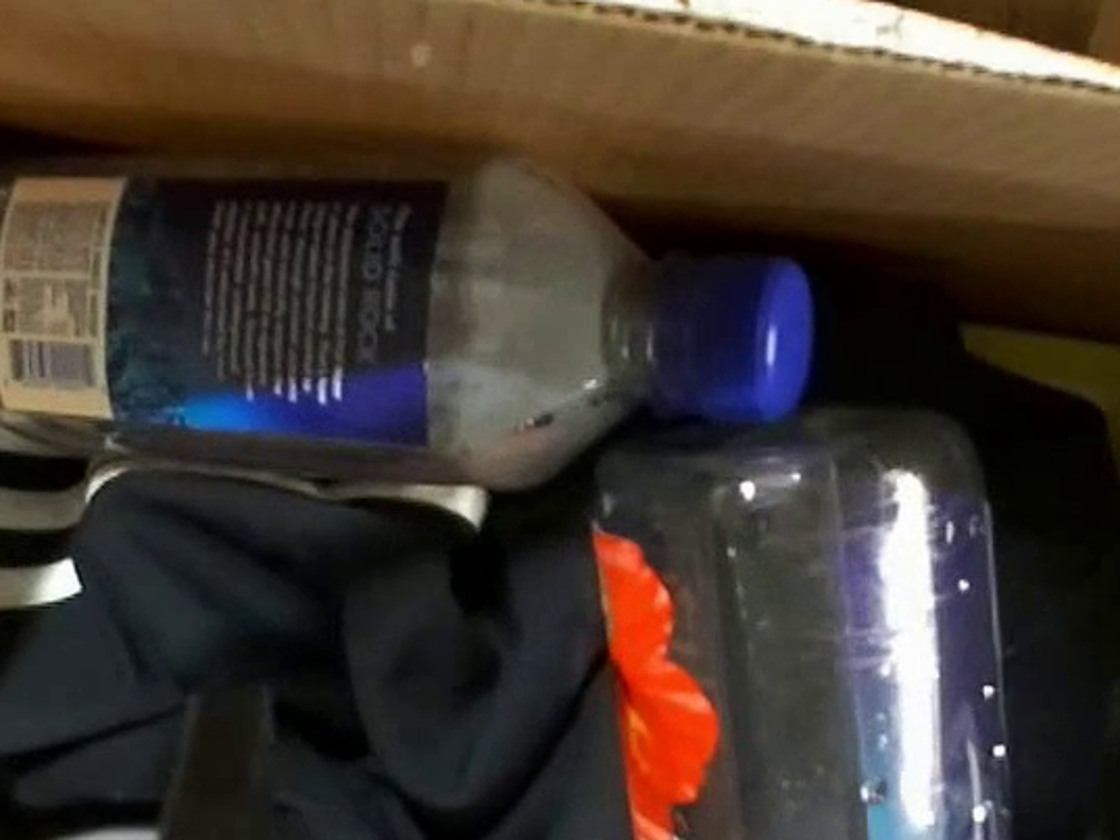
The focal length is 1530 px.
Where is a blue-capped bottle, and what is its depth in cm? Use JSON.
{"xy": [359, 319], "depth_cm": 28.5}
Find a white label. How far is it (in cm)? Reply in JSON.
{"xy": [53, 267], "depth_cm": 31.6}
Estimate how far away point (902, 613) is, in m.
0.27
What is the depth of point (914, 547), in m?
0.27
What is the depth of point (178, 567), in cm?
33.1
